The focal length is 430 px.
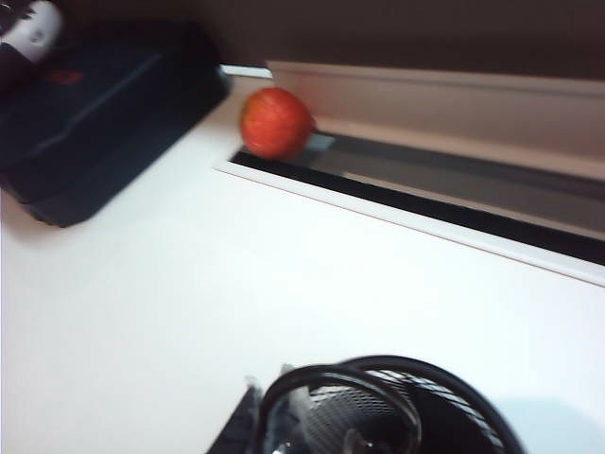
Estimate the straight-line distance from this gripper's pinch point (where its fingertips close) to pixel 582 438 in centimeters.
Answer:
18.7

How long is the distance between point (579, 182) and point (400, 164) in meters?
0.135

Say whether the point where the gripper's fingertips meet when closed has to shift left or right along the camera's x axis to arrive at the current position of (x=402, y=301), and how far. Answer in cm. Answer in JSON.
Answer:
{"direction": "right", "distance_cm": 7.1}

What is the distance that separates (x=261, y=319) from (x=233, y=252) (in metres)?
0.079

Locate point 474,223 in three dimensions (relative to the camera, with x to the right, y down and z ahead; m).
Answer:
(0.118, -0.001, 0.307)

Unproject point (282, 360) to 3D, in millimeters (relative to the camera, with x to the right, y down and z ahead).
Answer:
(-17, 89, 283)

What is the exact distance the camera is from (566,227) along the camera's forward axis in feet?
0.923

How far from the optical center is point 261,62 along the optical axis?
0.517 m

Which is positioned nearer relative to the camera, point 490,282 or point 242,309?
point 490,282

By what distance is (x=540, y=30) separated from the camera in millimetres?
305

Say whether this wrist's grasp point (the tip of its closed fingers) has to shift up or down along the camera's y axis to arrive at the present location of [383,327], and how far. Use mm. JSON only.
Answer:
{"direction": "down", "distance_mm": 28}

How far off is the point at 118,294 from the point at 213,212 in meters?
0.111

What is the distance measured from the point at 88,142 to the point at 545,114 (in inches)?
16.09

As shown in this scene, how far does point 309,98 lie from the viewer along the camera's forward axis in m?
0.449

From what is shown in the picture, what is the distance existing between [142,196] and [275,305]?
9.50 inches

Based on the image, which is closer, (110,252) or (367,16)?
(367,16)

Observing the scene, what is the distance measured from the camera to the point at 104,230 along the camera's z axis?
1.484 feet

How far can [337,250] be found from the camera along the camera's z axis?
13.04 inches

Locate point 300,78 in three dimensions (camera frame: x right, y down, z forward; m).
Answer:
(-0.008, -0.151, 0.443)

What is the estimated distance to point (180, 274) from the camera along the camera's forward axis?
370mm

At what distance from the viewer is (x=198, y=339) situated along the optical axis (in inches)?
12.49

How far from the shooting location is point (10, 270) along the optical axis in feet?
1.508

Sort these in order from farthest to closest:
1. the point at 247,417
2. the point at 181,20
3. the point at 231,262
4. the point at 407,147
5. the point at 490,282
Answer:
the point at 181,20, the point at 407,147, the point at 231,262, the point at 490,282, the point at 247,417

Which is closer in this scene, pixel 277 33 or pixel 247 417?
pixel 247 417

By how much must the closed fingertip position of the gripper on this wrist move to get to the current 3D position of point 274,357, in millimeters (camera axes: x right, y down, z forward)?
(-13, 51, 190)

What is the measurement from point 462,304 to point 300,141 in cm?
22.9

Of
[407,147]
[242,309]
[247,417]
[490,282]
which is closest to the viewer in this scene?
[247,417]
